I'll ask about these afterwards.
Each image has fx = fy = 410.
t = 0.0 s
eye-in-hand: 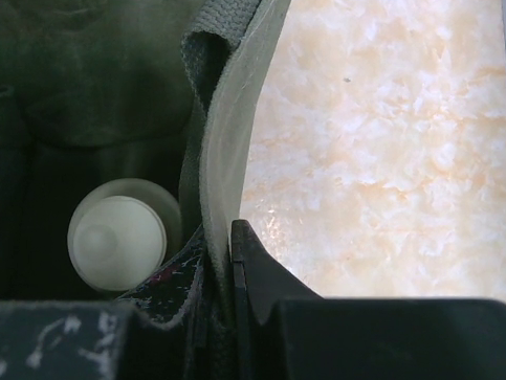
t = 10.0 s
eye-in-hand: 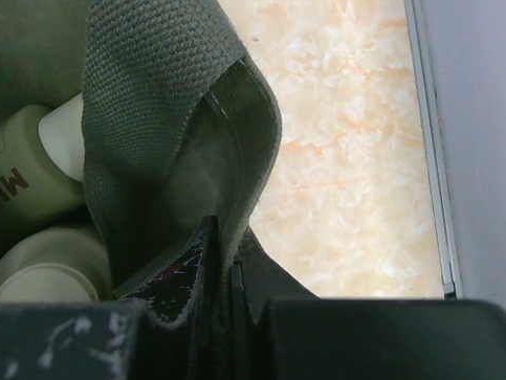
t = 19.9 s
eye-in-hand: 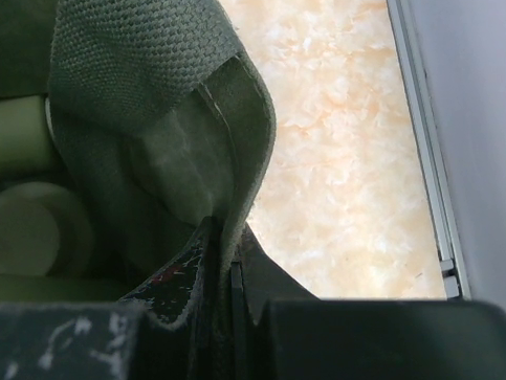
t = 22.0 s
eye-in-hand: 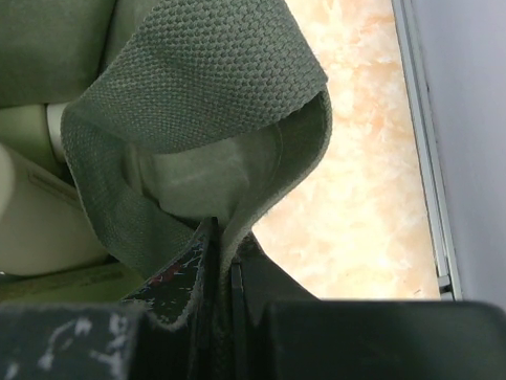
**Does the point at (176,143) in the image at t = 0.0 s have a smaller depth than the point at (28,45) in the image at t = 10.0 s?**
No

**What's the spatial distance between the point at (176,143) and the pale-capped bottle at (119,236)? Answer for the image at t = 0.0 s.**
13cm

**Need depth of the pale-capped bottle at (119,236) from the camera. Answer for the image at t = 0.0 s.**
20cm

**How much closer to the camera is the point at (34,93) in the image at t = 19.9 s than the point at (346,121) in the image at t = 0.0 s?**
11cm

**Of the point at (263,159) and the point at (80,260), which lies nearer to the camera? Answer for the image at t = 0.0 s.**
The point at (80,260)

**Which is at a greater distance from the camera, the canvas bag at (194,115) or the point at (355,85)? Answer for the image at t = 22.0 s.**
The point at (355,85)

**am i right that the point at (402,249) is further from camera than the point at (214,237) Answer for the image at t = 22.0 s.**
Yes

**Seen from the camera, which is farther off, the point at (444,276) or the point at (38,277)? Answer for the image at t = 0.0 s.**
The point at (444,276)

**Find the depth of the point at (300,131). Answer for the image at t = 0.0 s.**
38cm

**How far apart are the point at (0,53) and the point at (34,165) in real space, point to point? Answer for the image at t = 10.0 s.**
6cm

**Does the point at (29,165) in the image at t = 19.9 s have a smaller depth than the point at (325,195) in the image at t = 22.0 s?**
Yes

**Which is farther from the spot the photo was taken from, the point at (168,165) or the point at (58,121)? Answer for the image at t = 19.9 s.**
The point at (58,121)

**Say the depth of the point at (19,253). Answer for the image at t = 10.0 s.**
20cm

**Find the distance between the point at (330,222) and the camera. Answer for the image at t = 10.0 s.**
40cm

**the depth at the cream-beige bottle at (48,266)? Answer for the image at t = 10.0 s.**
18cm

